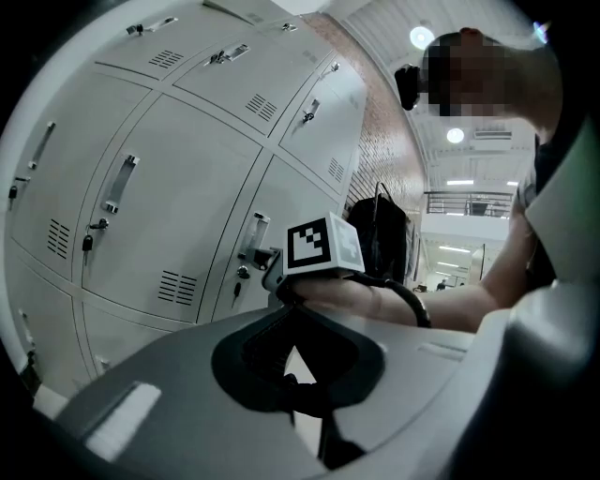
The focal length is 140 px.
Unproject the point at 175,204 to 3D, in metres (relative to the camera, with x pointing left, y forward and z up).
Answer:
(0.223, 0.202, 0.061)

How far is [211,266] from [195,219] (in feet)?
0.31

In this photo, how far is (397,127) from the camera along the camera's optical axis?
223.1cm

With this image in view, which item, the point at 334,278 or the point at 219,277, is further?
the point at 219,277

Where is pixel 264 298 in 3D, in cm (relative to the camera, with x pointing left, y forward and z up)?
(8.7, 32.6, -14.7)

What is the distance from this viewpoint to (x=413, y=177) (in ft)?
9.54

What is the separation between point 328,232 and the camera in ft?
0.48

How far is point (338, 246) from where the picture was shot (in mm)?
141

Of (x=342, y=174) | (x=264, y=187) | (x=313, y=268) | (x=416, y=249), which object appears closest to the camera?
(x=313, y=268)

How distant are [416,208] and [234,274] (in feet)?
14.71

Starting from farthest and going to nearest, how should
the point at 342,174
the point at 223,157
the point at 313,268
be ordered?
the point at 342,174 → the point at 223,157 → the point at 313,268

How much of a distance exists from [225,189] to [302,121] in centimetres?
30.7

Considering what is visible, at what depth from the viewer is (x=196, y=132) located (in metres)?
0.20

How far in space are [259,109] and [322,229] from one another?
35.5 cm

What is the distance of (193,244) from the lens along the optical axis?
0.745 ft

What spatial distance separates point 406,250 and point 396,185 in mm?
1613

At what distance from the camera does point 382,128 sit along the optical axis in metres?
1.71

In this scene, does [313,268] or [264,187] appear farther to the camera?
[264,187]

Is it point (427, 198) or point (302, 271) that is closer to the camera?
point (302, 271)

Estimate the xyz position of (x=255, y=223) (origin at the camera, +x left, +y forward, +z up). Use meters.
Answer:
(0.098, 0.299, 0.033)

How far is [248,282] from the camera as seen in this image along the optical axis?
0.983 feet

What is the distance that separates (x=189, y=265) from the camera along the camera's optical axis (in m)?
0.23

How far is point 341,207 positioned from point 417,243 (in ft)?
4.19
